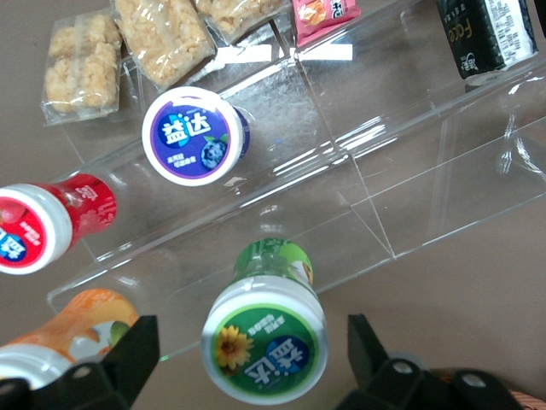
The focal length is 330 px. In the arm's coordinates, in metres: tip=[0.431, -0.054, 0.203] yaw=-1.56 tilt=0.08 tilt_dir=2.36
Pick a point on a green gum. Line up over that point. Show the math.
Green gum: pixel (264, 339)
Going straight down, the gripper lands at: (256, 318)
Gap right in the picture ≈ 0.006 m
Gap up in the picture ≈ 0.000 m
Picture right, in the arm's axes = (cos(yaw), sin(yaw)) = (cos(-1.56), sin(-1.56)) = (0.011, -1.000)
Picture up, in the arm's axes = (-sin(yaw), cos(yaw)) = (1.000, 0.011)
Move = gap right × picture right + gap up × picture up = 0.006 × (0.011, -1.000) + 0.000 × (1.000, 0.011) = (0.000, -0.006) m
Goal = tip + move = (0.431, -0.054) + (0.000, -0.006) = (0.431, -0.060) m
Length of the move = √(0.000² + (-0.006)²) = 0.006 m
Lined up before the move (within 0.02 m)? 0.006 < 0.02, so yes
